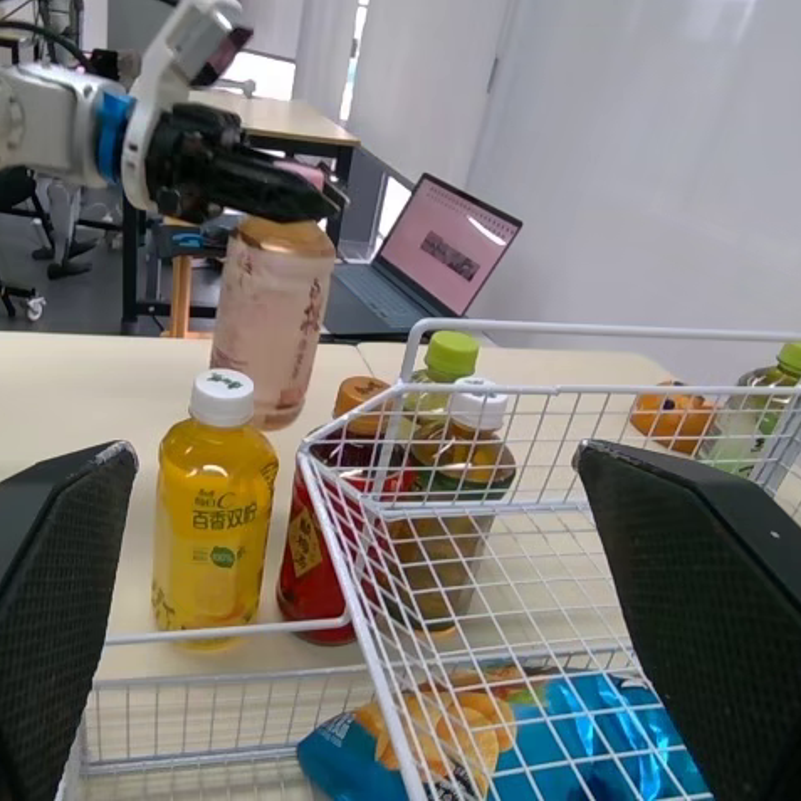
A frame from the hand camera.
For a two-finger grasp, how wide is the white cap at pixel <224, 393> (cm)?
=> approximately 2.8 centimetres
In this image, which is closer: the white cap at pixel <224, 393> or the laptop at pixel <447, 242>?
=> the white cap
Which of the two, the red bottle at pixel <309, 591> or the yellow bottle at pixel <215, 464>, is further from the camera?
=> the red bottle
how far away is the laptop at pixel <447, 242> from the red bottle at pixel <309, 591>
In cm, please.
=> approximately 88.7 centimetres
